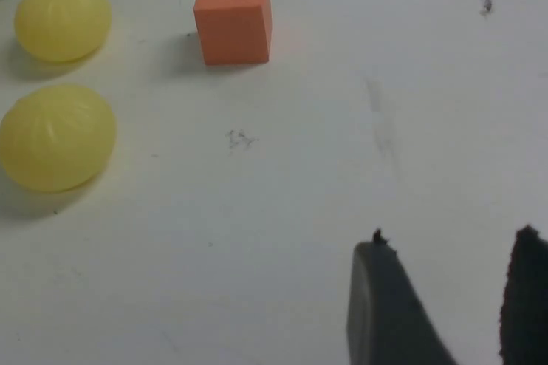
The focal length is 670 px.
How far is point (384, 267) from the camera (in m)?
0.10
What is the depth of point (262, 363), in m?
0.23
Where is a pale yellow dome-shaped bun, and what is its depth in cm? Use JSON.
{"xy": [57, 123], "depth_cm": 29.0}
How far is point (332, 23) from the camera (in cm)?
36.2
